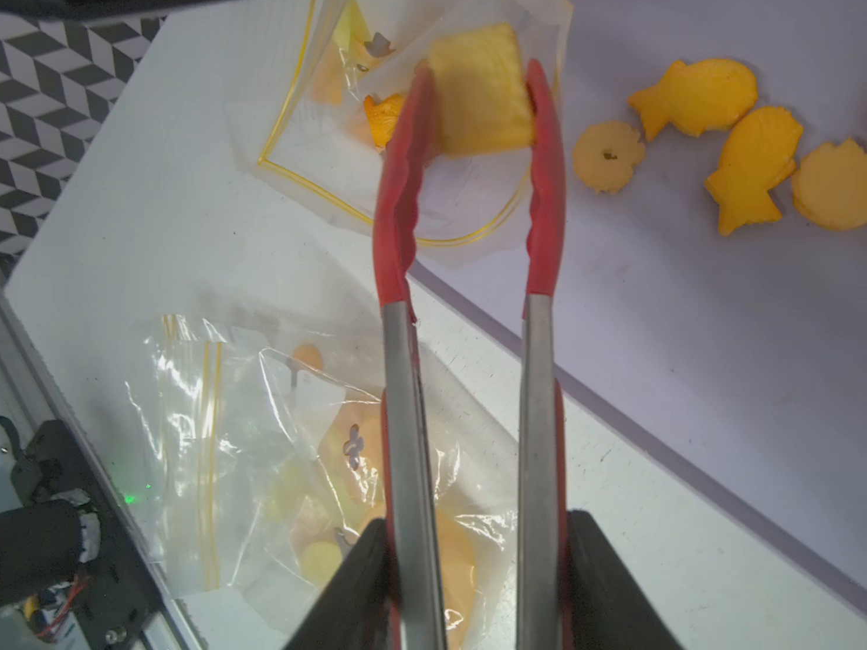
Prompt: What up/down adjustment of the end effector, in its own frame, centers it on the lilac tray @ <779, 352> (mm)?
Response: down 20 mm

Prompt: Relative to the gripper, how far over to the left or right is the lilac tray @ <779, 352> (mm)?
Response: right 165 mm

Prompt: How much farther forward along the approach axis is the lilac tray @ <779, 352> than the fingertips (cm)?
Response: 11.0 cm

